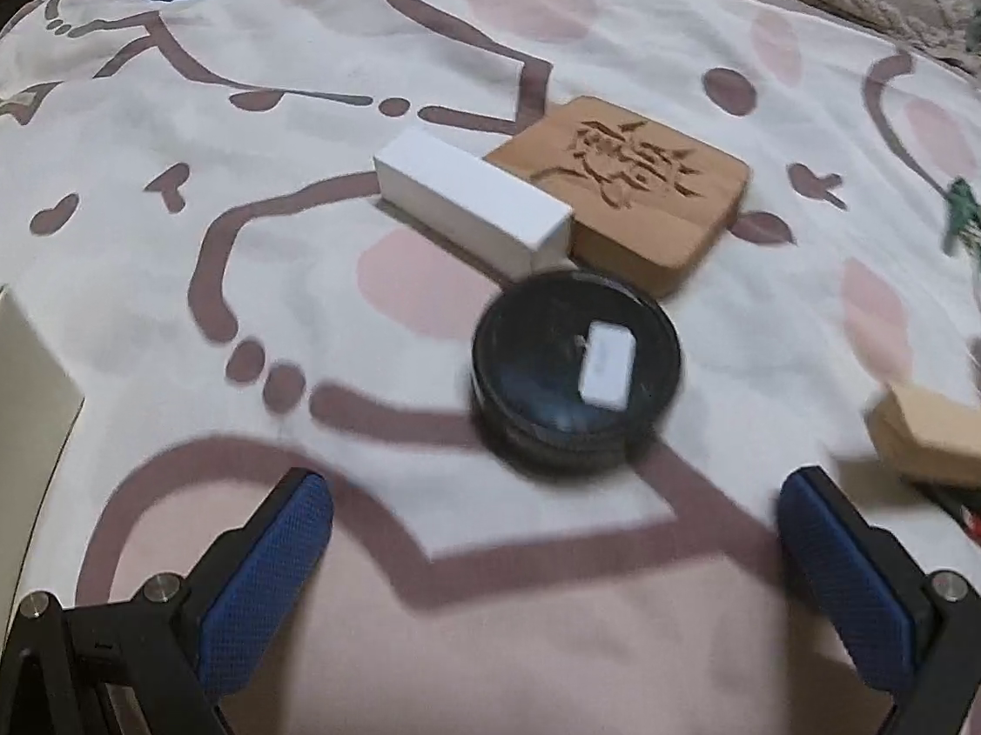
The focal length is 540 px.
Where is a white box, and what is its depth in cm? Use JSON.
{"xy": [487, 210], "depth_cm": 14.3}
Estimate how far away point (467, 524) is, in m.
0.11
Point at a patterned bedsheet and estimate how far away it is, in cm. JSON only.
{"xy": [506, 663], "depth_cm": 8.9}
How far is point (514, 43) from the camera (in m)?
0.21
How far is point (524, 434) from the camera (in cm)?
10.9
